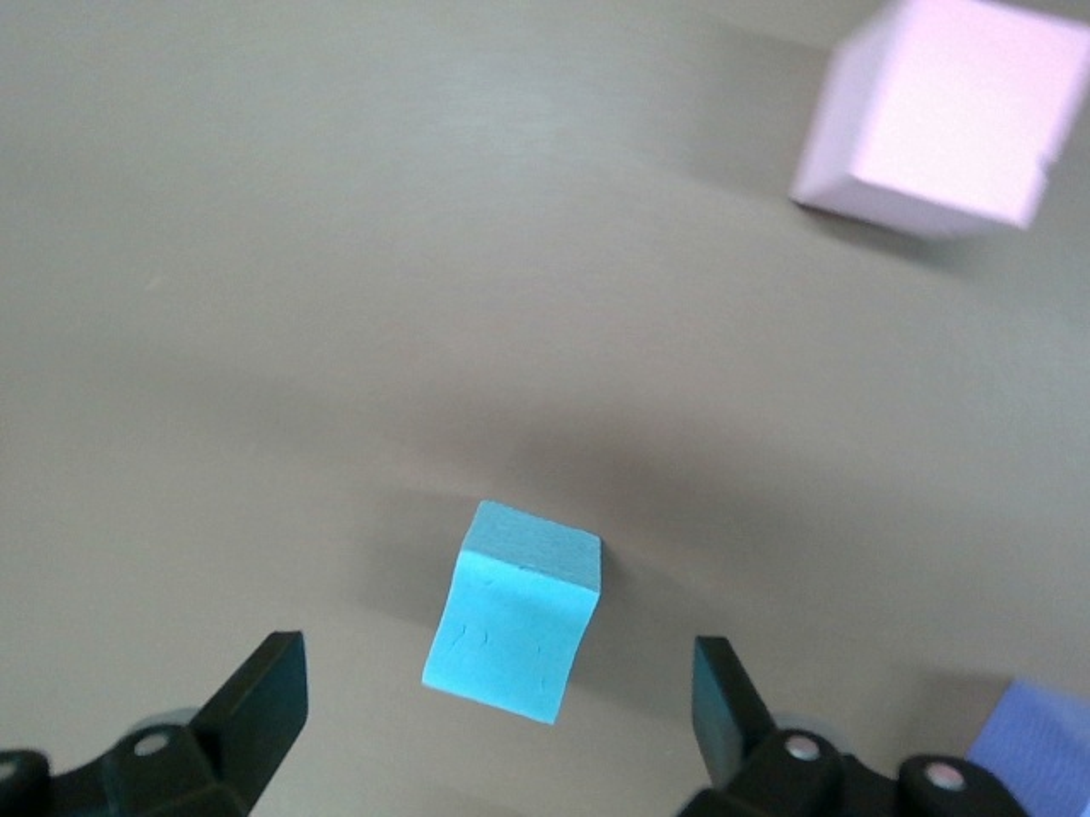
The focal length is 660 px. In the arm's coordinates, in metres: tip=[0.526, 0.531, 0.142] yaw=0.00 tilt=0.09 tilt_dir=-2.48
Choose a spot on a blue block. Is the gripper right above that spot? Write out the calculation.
Blue block: at (528, 571)
Where the gripper would land: (546, 482)
Offset right in the picture ≈ -0.003 m
Offset up in the picture ≈ -0.020 m
Picture right, in the arm's axes = (cos(yaw), sin(yaw)) = (cos(0.00), sin(0.00)) = (1.000, 0.000)
Picture up, in the arm's axes = (-sin(yaw), cos(yaw)) = (0.000, 1.000)
Move = offset right × picture right + offset up × picture up = -0.003 × (1.000, 0.000) + (-0.020) × (0.000, 1.000) = (-0.003, -0.020) m
New position = tip + move = (0.526, 0.531) + (-0.003, -0.020) = (0.523, 0.511) m
Length of the move = √((-0.003)² + (-0.020)²) = 0.02022 m
Lined up (within 0.02 m)? 0.02022 ≥ 0.02, so no
